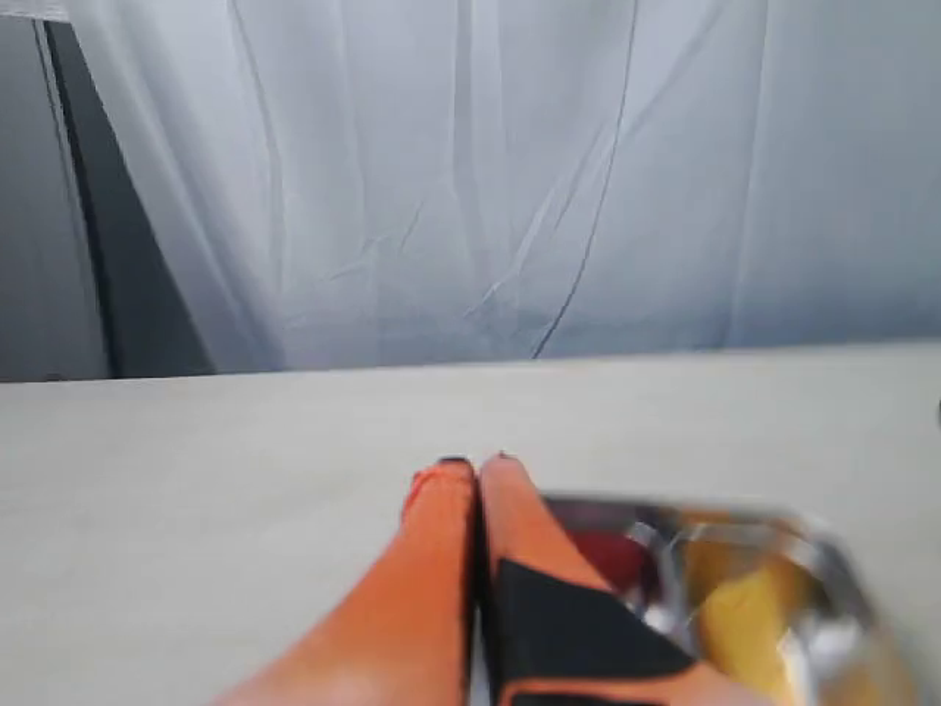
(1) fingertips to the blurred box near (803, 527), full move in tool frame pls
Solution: Right by 0.182 metres, then down by 0.175 metres, then forward by 0.236 metres.
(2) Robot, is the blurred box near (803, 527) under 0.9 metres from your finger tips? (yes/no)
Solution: Yes.
